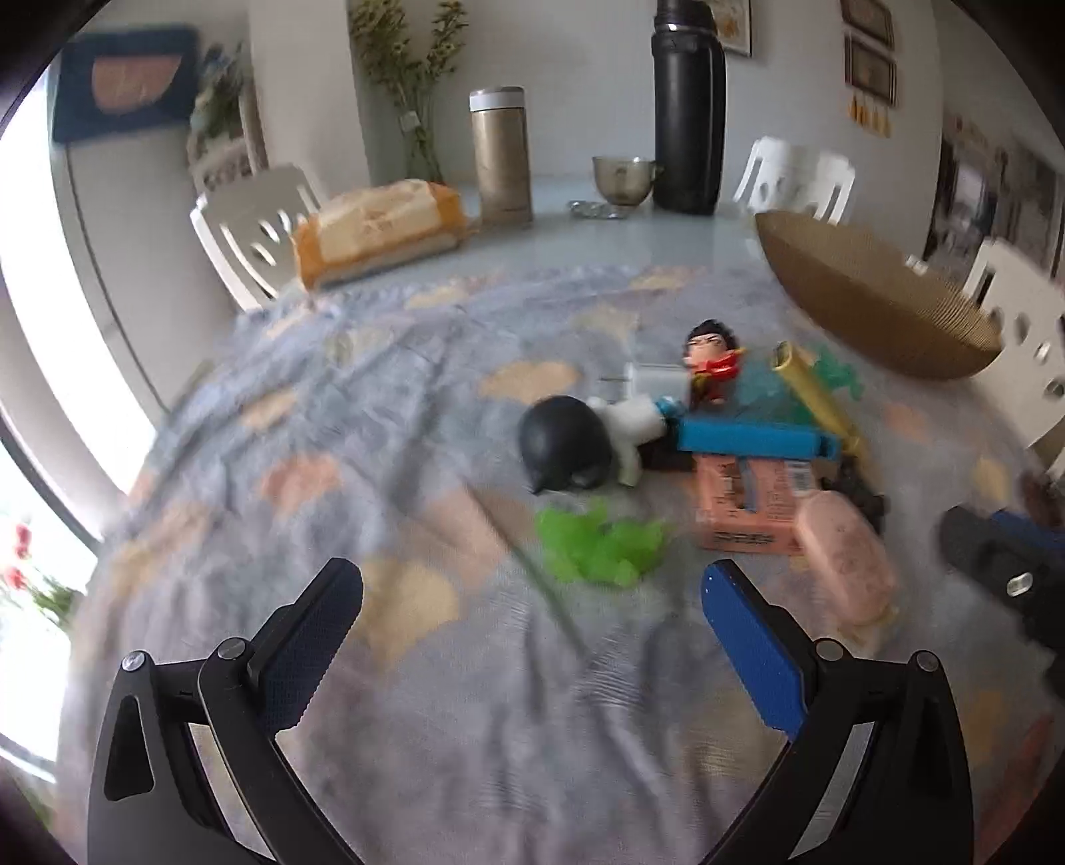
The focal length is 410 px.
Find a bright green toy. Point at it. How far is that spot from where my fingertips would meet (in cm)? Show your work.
Where the fingertips would meet: at (526, 552), depth ≈ 13.1 cm
Bright green toy: at (590, 547), depth ≈ 13.9 cm
Forward = object depth − fingertip depth = 13.9 − 13.1 = 0.8 cm
Right of the fingertips ≈ 2.2 cm
Down from the fingertips ≈ 0.1 cm
Straight-line distance = √(forward² + right² + down²) = √(0.8² + 2.2² + 0.1²) = 2.3 cm
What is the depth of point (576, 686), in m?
0.117
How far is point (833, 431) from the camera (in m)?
0.163
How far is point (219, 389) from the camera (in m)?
0.257
